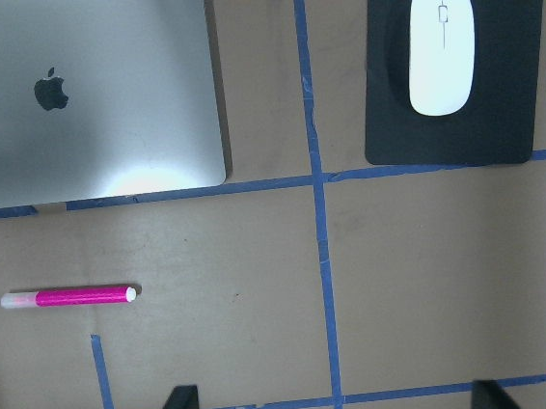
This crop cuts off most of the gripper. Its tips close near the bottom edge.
Q1. Do I correct left or right to get aligned with the white mouse?
A1. right

Q2. Lateral shift needed to align the end effector with the magenta pen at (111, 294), in inches?
A2. 7.9 to the left

Q3. Vertical offset of the white mouse w.r.t. gripper axis, gripper frame. Use inches.
A3. 7.5 up

Q4. How much more forward travel do the fingers need to be level with the magenta pen, in inches? Just the number.
A4. 11.2

Q5. How far forward is the white mouse, measured from the fingertips along where the gripper points, in inches? Just the number.
A5. 10.5

